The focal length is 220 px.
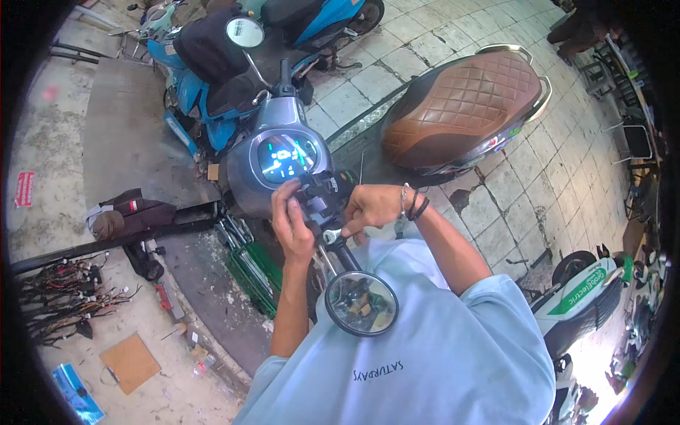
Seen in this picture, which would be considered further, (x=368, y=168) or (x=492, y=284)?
(x=368, y=168)

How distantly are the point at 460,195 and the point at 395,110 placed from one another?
3.092 ft

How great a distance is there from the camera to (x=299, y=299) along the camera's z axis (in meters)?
0.406

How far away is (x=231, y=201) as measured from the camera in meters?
1.739

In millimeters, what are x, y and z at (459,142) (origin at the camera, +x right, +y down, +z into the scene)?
(575, -333, 914)

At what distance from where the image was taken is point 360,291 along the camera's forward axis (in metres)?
0.293

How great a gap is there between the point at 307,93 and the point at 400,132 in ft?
3.218

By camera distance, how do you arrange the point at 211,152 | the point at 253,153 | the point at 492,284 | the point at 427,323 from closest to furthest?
the point at 427,323, the point at 492,284, the point at 253,153, the point at 211,152

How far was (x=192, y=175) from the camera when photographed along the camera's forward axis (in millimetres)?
1618

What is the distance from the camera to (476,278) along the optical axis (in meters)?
0.328

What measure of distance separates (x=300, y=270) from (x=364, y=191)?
191 mm

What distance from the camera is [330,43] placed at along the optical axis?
1176 mm

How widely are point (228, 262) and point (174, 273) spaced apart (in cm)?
55.5

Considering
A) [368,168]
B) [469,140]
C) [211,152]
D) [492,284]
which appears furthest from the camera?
[211,152]

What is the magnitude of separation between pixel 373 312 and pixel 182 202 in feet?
5.734

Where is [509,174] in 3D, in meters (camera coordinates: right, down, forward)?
(1.249, -0.269, 1.251)

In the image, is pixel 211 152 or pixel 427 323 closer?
pixel 427 323

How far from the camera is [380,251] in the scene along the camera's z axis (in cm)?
54.9

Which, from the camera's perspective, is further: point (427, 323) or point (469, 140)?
point (469, 140)

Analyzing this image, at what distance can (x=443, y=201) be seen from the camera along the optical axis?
1381 mm

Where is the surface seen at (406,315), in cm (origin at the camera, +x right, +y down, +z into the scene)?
(9.8, 16.0, 29.3)

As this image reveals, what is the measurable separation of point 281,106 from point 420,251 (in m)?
0.564

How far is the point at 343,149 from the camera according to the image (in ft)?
3.828
